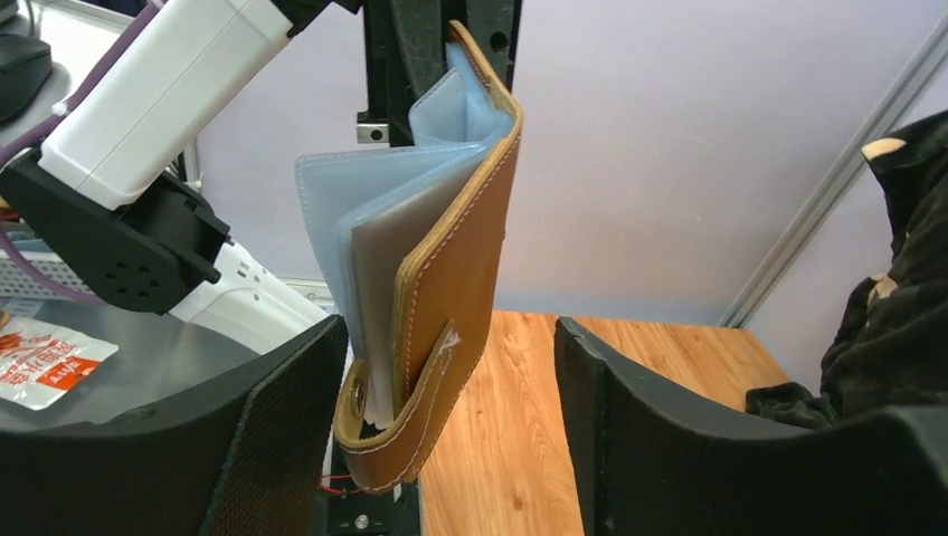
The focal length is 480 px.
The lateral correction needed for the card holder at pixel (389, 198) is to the left.
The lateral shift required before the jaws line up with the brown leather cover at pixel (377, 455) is two centimetres to the left.
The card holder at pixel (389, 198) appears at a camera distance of twelve centimetres.
